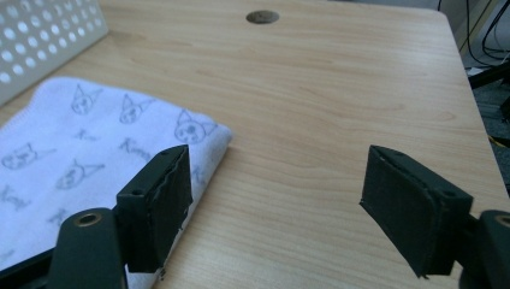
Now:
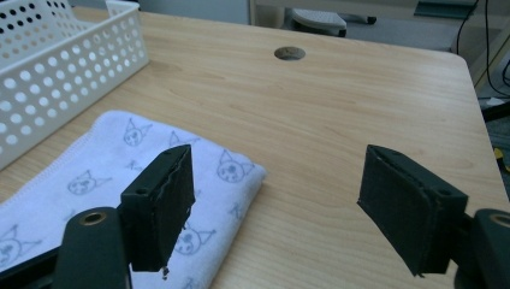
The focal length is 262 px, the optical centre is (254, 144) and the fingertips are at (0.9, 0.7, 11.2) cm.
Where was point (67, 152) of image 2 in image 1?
[5, 125]
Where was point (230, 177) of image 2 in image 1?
[189, 138]
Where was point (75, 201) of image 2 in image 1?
[10, 176]
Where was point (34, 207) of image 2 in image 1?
out of view
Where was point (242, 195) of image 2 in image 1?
[203, 157]
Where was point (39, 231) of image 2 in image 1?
out of view
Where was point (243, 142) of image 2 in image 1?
[210, 107]
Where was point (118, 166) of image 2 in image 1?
[64, 137]
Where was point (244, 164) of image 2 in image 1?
[205, 123]
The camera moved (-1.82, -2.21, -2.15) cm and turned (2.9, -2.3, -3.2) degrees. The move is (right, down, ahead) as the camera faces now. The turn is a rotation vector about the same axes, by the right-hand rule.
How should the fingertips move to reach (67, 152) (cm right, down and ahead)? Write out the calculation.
Same point in image 1: (5, 125)
Lens distortion: small
Without the rotation = (5, 125) rotated by (-2.9, 2.3, 3.2) degrees = (26, 126)
Disparity in x = 26 - 67 = -41 px
Pixels from centre = 26 - 254 = -228 px
Depth = (focal length * move right - pixels from centre * move ahead) / disparity = (262 * (-1.82) - (-228) * (-2.15)) / (-41) = (-476.84 - 490.2) / (-41) = -967.04 / (-41) = 23.6 cm
Right of the camera ≈ -17.0 cm
Down from the camera ≈ 0.7 cm
Offset = (right, down, depth) - fingertips = (-17.0, 0.7, 23.6) - (0.9, 0.7, 11.2) = (-17.9, 0.0, 12.4) cm
Would closing now pinch that exact spot? no
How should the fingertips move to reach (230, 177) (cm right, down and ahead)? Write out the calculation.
Same point in image 1: (189, 138)
Lens distortion: small
Without the rotation = (189, 138) rotated by (-2.9, 2.3, 3.2) degrees = (200, 148)
Disparity in x = 200 - 230 = -30 px
Pixels from centre = 200 - 254 = -54 px
Depth = (focal length * move right - pixels from centre * move ahead) / disparity = (262 * (-1.82) - (-54) * (-2.15)) / (-30) = (-476.84 - 116.1) / (-30) = -592.94 / (-30) = 19.8 cm
Right of the camera = (x - centre x) * depth / focal length = (230 - 254) * 19.8 / 262 = -1.8 cm
Down from the camera = (y - centre y) * depth / focal length = (177 - 144) * 19.8 / 262 = 2.5 cm
Offset = (right, down, depth) - fingertips = (-1.8, 2.5, 19.8) - (0.9, 0.7, 11.2) = (-2.7, 1.8, 8.6) cm
Would closing now pinch that exact spot? no
